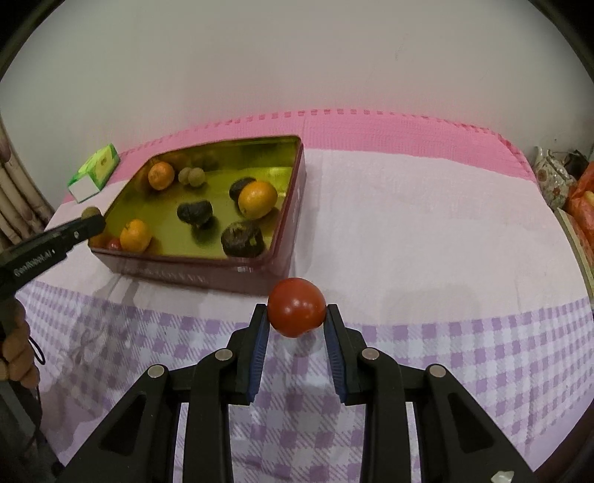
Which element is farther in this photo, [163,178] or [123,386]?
[163,178]

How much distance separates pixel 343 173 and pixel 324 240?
108 mm

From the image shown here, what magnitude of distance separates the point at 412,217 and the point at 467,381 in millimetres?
170

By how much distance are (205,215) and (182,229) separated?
0.145 feet

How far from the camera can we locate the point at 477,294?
160 millimetres

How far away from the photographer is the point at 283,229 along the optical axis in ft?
0.549

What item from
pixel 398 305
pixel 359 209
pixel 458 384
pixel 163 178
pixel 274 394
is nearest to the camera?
pixel 458 384

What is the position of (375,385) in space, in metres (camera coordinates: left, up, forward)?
(-0.026, -0.043, 0.062)

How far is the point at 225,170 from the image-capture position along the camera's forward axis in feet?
0.972

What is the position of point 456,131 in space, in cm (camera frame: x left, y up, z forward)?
(-32.0, 23.9, 32.1)

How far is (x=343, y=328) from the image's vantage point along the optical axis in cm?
9.6

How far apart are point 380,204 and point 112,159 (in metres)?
0.598

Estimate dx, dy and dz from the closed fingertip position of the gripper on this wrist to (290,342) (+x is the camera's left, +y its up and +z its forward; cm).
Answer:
(0.4, -3.0, 3.1)

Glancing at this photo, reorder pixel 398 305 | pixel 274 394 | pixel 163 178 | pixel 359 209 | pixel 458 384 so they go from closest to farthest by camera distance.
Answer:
pixel 458 384 → pixel 274 394 → pixel 398 305 → pixel 359 209 → pixel 163 178

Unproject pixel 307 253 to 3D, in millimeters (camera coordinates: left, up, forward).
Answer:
(-11, -1, 206)

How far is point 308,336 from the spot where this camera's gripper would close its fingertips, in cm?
4.2

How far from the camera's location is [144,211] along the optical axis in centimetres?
27.7

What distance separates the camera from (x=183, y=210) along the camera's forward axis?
216 millimetres

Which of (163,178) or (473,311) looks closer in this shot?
(473,311)

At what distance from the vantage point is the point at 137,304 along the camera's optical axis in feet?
0.626

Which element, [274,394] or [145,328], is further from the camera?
[145,328]

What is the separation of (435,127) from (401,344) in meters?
0.403

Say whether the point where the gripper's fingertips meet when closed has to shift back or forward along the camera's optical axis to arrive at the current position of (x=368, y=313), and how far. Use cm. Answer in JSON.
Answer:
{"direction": "forward", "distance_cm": 3.8}

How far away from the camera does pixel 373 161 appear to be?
280 millimetres

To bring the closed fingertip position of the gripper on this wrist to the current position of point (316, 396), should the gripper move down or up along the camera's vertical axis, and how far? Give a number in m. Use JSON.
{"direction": "down", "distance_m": 0.063}

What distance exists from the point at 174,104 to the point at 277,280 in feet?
1.576

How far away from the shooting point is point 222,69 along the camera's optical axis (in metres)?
0.324
